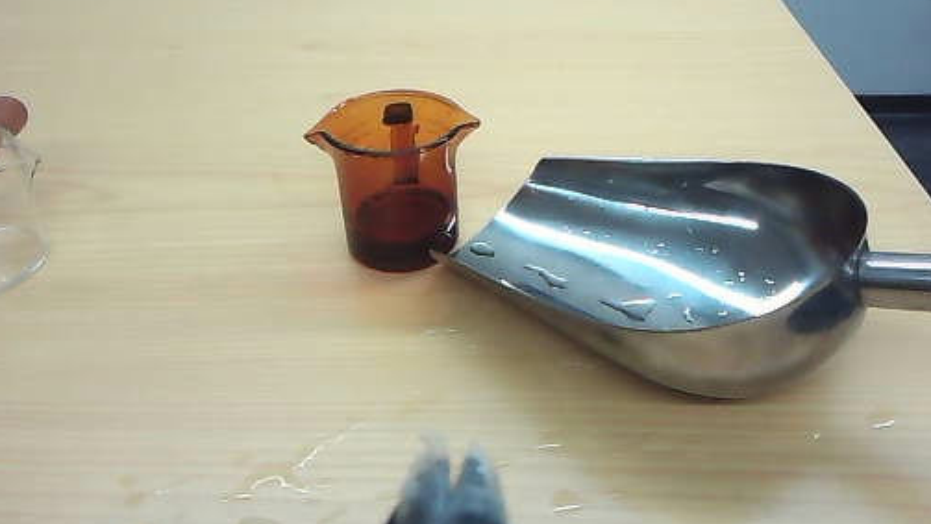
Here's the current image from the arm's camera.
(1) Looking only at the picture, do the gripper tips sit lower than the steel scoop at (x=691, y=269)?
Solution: yes
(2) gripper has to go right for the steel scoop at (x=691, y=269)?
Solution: yes
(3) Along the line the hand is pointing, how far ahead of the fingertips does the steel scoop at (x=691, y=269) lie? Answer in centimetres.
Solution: 19.5
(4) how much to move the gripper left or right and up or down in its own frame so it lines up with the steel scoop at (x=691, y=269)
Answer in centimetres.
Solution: 6.6 to the right, then 13.2 down
